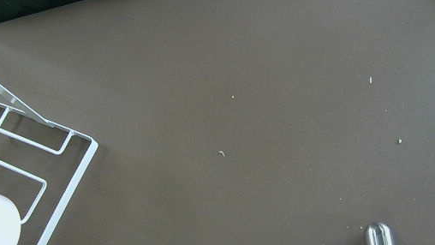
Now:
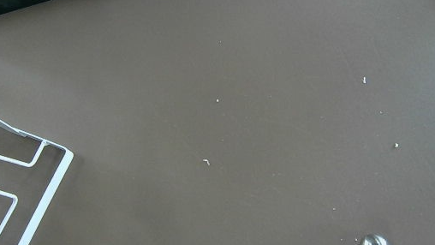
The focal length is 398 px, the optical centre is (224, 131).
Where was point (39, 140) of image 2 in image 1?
[67, 131]
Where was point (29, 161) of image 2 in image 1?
[57, 149]
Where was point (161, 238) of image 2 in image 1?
[179, 223]
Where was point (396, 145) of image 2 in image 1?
[399, 141]
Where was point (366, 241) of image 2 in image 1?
[371, 228]
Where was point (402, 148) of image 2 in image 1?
[405, 144]
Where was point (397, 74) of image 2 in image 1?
[402, 75]
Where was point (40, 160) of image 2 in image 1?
[68, 149]
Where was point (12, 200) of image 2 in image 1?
[41, 184]
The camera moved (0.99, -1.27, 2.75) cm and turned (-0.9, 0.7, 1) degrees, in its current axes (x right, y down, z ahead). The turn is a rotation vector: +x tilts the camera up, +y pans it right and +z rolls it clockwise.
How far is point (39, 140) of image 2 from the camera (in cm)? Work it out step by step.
Match in image 1: (67, 131)
Lens distortion: small
Without the rotation = (67, 131) rotated by (0.9, -0.7, -1) degrees = (61, 128)
Shift in x = 61 - 39 = 22 px
Pixels from centre = 61 - 224 = -163 px
Depth = (focal length × move right - pixels from centre × move ahead) / shift = (398 × 0.99 - (-163) × 2.75) / 22 = (394.02 - (-448.25)) / 22 = 842.27 / 22 = 38.3 cm
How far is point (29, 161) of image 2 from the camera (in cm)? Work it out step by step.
Match in image 1: (57, 149)
Lens distortion: small
Without the rotation = (57, 149) rotated by (0.9, -0.7, -1) degrees = (52, 146)
Shift in x = 52 - 29 = 23 px
Pixels from centre = 52 - 224 = -172 px
Depth = (focal length × move right - pixels from centre × move ahead) / shift = (398 × 0.99 - (-172) × 2.75) / 23 = (394.02 - (-473)) / 23 = 867.02 / 23 = 37.7 cm
